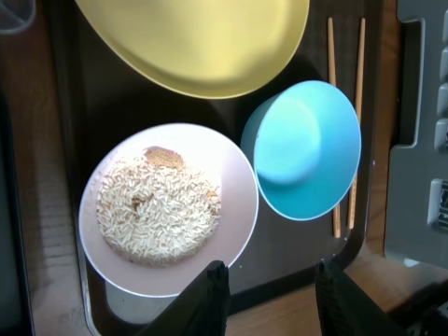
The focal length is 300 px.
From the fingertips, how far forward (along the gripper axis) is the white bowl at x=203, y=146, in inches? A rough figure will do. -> Something like 6 inches.
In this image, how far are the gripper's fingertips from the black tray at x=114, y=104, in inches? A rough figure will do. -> I'd put it at 7 inches.
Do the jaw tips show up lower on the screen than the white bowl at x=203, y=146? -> Yes.
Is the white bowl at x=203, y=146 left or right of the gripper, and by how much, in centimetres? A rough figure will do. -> Roughly 5 centimetres to the left for the white bowl at x=203, y=146.
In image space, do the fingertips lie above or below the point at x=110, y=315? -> The fingertips appear above the point at x=110, y=315 in the shot.
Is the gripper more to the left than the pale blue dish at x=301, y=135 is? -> Yes
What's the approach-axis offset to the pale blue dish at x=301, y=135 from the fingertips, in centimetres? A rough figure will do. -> Looks like 22 centimetres.
